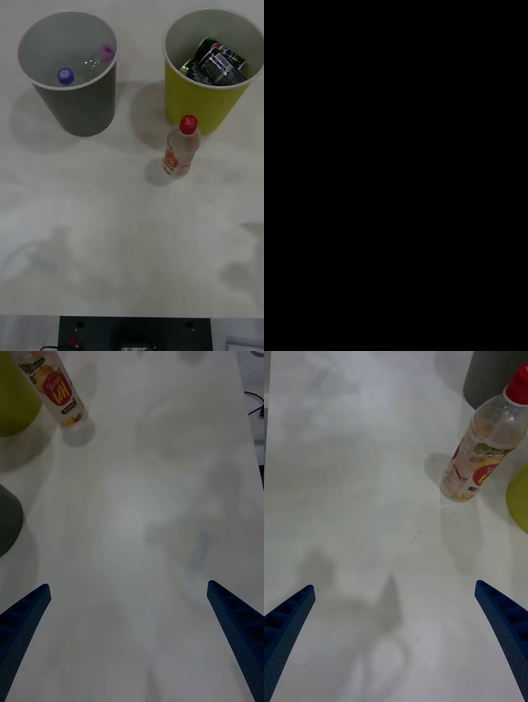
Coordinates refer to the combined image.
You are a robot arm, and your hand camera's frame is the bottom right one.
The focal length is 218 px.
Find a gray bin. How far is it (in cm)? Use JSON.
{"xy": [495, 376], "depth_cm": 39.9}
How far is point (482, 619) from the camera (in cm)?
32.3
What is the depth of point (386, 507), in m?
0.366
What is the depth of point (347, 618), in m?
0.297
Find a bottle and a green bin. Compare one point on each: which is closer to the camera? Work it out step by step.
Bottle: at (481, 455), depth ≈ 27.5 cm
Green bin: at (519, 499), depth ≈ 36.2 cm
Depths: 27.5 < 36.2
Answer: bottle
